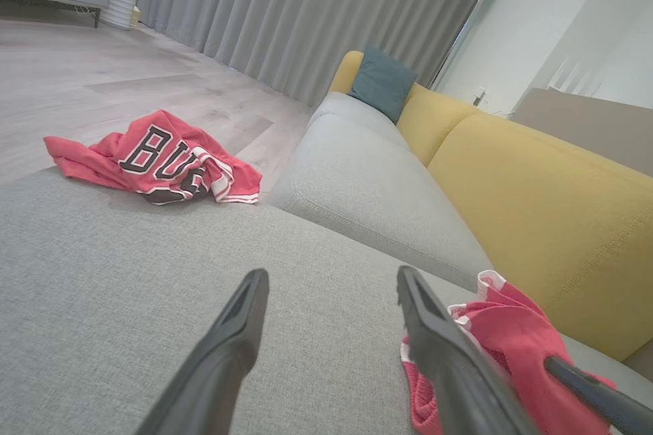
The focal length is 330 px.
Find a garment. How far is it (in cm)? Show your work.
Location: (163, 160)
Endpoints: (152, 114), (153, 203)
Apparent size = sqrt((153 - 152)^2 + (203 - 114)^2) = 89 px
True size: about 9.3 cm
Distance = focal length * true size / apparent size = 330 * 9.3 / 89 = 34.5 cm
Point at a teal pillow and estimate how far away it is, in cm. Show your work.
Location: (383, 82)
Endpoints: (359, 69), (406, 98)
Apparent size = sqrt((406 - 359)^2 + (98 - 69)^2) = 55 px
True size: about 43.6 cm
Distance = focal length * true size / apparent size = 330 * 43.6 / 55 = 261.6 cm
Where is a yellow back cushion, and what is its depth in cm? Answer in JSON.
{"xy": [596, 237], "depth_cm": 63.0}
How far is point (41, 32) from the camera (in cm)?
173.3
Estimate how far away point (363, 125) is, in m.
1.55
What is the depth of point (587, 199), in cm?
68.0
